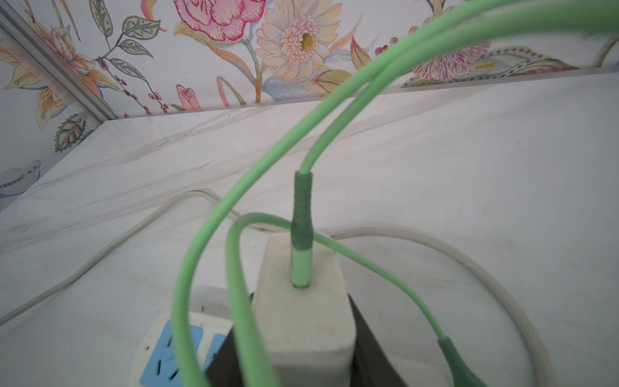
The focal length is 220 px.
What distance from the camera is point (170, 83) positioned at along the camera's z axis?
1.333ft

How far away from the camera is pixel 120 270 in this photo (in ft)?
0.733

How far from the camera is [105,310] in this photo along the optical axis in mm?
201

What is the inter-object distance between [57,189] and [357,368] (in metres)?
0.529

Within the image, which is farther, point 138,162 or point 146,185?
point 138,162

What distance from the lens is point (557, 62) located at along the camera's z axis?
10.23 inches

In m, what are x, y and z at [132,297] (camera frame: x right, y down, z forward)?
(-0.165, 0.090, 0.202)

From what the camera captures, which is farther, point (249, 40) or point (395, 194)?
point (249, 40)

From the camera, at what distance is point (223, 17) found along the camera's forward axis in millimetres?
296

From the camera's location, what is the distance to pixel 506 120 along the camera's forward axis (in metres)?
0.221

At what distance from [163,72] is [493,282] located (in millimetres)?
530

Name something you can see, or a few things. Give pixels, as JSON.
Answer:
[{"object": "white charger", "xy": [306, 302]}]

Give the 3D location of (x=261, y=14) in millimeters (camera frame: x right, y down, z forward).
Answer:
(-63, -221, 281)

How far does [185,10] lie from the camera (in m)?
0.304

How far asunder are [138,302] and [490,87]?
41.0 centimetres

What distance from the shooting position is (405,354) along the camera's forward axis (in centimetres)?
14.0

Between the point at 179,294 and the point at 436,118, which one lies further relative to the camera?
the point at 436,118

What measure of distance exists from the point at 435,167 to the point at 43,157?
71.5 centimetres
